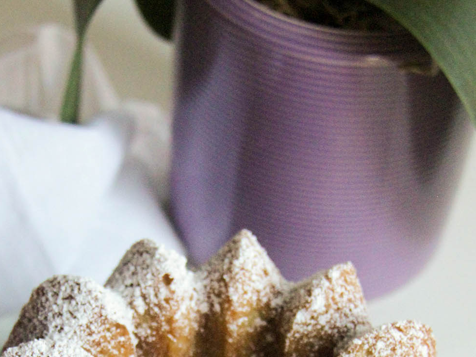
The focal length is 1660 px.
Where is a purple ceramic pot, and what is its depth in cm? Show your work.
Pixel: (308, 137)
Endpoints: (177, 42), (439, 233)
Span in the image = √((439 − 177)² + (233 − 42)²) = 324 px
True span ≈ 14.7 cm
Distance = focal length × true span / span in the image = 1660 × 14.7 / 324 = 75.3 cm
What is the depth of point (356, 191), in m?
0.760
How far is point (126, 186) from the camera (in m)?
0.850
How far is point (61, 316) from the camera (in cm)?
61.1
